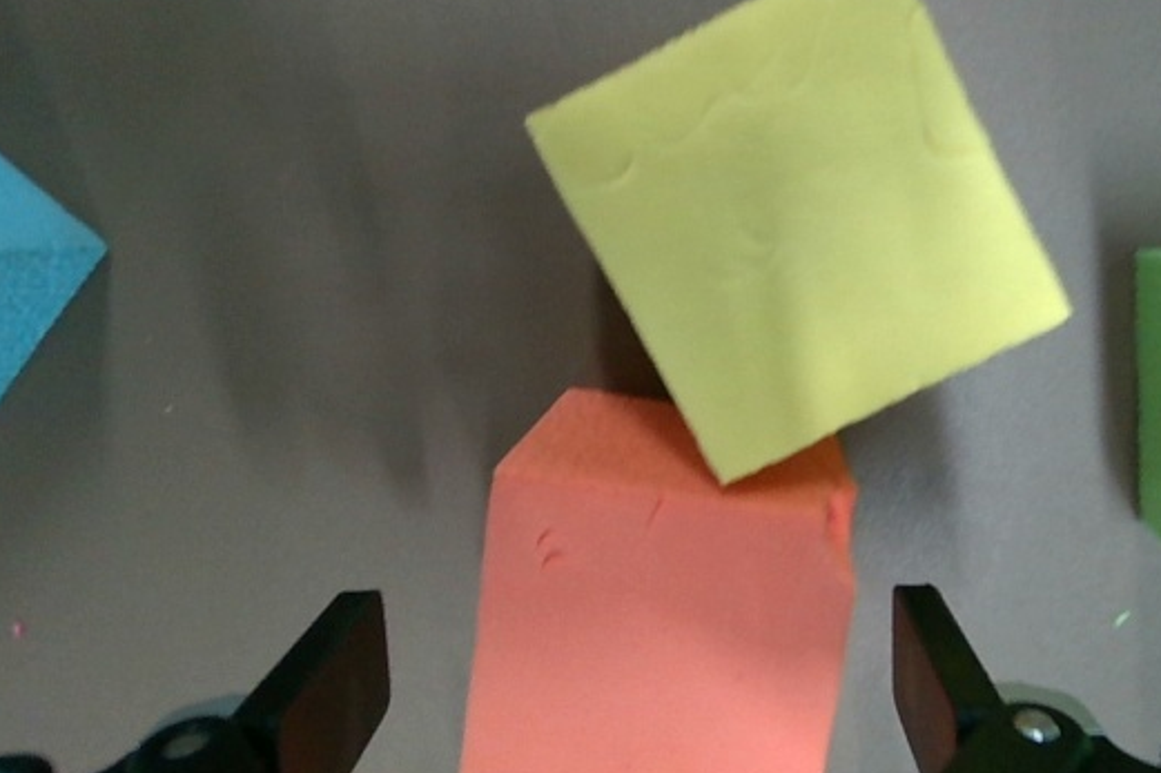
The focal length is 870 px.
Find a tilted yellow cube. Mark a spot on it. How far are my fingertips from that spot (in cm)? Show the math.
Where the fingertips would meet: pixel (641, 604), depth ≈ 16.4 cm
Tilted yellow cube: pixel (796, 208), depth ≈ 12.5 cm
Ahead = object depth - fingertip depth = 12.5 - 16.4 = -3.9 cm
Right of the fingertips ≈ 2.5 cm
Down from the fingertips ≈ -7.2 cm
Distance = √(ahead² + right² + down²) = √((-3.9)² + 2.5² + (-7.2)²) = 8.6 cm
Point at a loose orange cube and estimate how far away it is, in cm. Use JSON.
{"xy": [656, 633], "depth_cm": 13.0}
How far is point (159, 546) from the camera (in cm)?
19.8
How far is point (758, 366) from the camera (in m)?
0.128
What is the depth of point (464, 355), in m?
0.189
